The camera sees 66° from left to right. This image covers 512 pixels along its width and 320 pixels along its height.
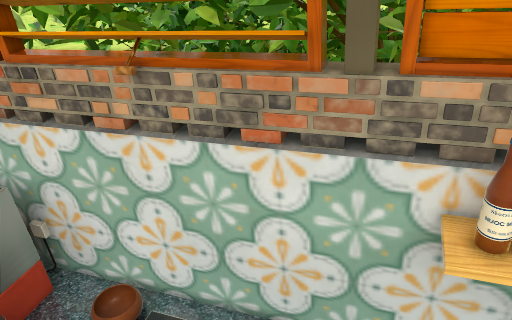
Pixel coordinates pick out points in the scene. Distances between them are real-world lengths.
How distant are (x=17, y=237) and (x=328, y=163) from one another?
3.395 feet

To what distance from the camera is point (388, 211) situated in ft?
3.063

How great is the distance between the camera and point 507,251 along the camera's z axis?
0.771m

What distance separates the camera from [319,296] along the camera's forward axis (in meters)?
1.152

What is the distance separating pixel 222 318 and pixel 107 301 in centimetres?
40.7

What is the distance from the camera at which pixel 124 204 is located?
124.4 centimetres

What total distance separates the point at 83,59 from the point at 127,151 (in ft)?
0.891

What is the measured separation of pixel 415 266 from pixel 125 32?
91.8cm

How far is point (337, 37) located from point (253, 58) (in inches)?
46.14

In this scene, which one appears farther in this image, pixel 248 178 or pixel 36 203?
pixel 36 203

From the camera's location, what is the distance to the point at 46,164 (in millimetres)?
1276

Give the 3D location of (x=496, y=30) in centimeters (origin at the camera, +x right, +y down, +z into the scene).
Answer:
(44.8, -24.1, 73.9)

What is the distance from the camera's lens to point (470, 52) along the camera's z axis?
0.771 metres

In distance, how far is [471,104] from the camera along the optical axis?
779 millimetres

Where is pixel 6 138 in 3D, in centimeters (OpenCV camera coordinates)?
(-80.4, -6.9, 128.0)

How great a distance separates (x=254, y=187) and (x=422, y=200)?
1.326 feet

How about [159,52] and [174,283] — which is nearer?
[159,52]

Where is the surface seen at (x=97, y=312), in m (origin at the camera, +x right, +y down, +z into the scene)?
(-0.526, 0.506, 1.319)

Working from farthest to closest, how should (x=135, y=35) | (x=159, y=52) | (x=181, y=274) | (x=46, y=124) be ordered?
(x=181, y=274) > (x=46, y=124) > (x=159, y=52) > (x=135, y=35)

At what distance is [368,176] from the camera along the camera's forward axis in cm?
90.6

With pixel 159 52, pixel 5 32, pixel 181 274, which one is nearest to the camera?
pixel 159 52

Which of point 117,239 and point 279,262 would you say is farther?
point 117,239

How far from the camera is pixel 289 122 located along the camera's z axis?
0.930 m
